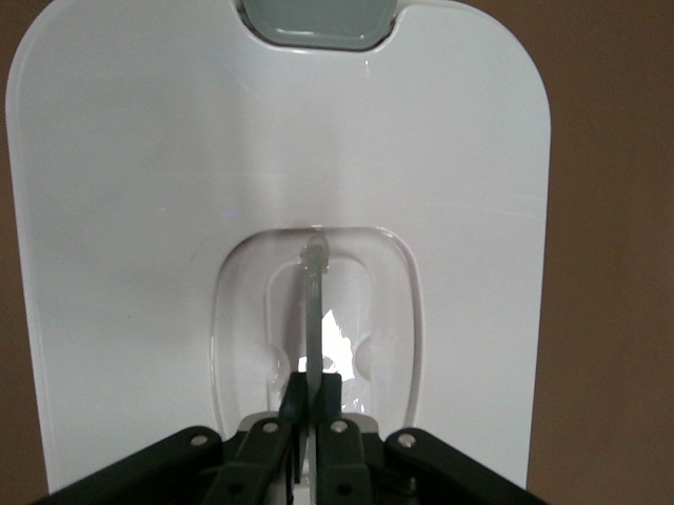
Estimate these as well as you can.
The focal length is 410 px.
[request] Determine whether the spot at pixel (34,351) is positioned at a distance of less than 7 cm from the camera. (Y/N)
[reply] N
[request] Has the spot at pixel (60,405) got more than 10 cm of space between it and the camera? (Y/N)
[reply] Y
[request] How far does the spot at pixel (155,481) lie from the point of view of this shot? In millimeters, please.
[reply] Estimated at 96 mm.
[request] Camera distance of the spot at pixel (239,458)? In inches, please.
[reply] The spot at pixel (239,458) sits about 3.9 in away.
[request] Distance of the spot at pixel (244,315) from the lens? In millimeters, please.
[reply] Estimated at 184 mm.
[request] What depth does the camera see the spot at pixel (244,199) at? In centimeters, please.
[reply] Estimated at 17.6 cm.
